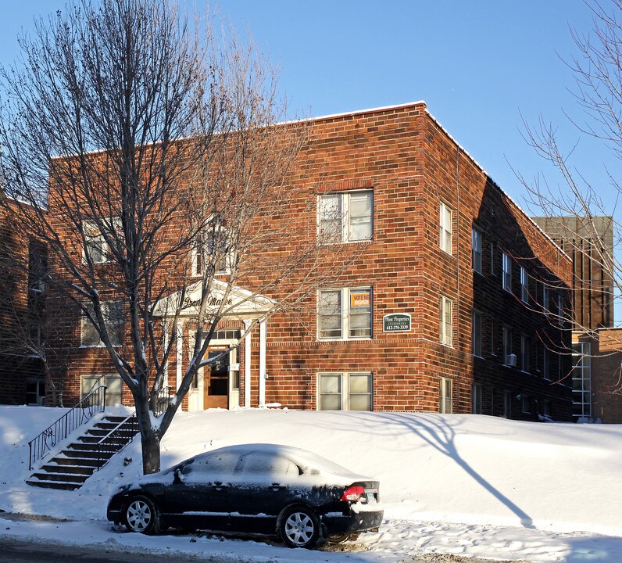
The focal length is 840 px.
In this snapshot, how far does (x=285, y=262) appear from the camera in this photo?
71.2 ft

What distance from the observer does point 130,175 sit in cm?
1510

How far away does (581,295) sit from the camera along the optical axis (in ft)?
175

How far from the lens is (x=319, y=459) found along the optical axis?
1378cm

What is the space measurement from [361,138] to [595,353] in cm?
2514

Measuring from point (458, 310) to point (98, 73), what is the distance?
1605cm

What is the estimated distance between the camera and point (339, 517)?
1244cm

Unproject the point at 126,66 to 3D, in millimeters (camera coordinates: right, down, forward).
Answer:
(-3357, -3928, 15289)

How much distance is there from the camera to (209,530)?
45.4ft

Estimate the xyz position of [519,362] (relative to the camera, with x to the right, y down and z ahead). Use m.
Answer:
(8.79, 3.41, 35.38)

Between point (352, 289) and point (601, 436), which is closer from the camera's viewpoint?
point (601, 436)

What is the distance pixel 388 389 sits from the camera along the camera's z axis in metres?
24.3

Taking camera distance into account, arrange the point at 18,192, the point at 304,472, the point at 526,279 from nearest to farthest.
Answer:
the point at 304,472 → the point at 18,192 → the point at 526,279

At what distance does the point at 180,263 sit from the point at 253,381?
7.93m

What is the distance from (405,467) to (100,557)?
25.5ft

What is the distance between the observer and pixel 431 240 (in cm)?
2566

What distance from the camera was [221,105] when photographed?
1725cm

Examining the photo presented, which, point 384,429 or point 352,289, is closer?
point 384,429

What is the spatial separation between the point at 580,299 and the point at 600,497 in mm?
40621

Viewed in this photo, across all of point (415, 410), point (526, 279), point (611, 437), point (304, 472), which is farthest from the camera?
point (526, 279)

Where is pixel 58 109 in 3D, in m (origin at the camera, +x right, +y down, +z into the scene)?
(-4.66, -3.17, 15.48)

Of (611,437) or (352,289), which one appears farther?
(352,289)

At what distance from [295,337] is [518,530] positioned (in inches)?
495
